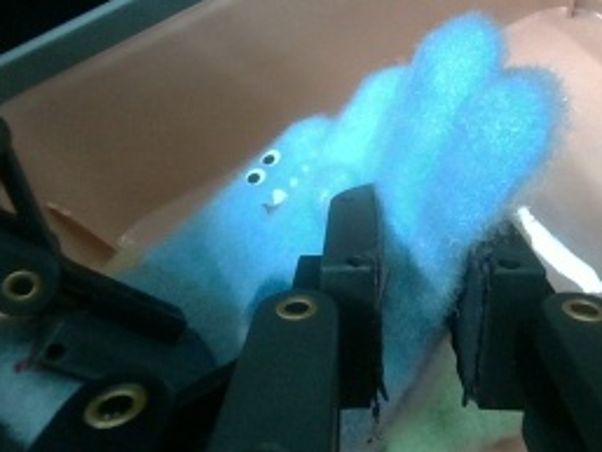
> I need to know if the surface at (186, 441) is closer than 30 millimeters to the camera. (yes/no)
no
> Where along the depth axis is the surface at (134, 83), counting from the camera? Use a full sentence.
Looking through the camera, the surface at (134, 83) is about 180 millimeters away.
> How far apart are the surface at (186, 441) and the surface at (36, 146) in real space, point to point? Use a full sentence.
From the surface at (186, 441) to the surface at (36, 146) it is 153 millimeters.
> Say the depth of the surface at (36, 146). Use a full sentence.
The range from the camera to the surface at (36, 146) is 184 millimeters.
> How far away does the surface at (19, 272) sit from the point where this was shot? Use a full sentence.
The depth of the surface at (19, 272) is 86 millimeters.
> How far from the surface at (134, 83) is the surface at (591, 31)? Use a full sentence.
The 3D distance between the surface at (591, 31) and the surface at (134, 83) comes to 190 millimeters.
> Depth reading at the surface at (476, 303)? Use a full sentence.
The surface at (476, 303) sits 76 millimeters from the camera.
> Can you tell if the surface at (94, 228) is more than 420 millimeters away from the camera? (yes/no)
no
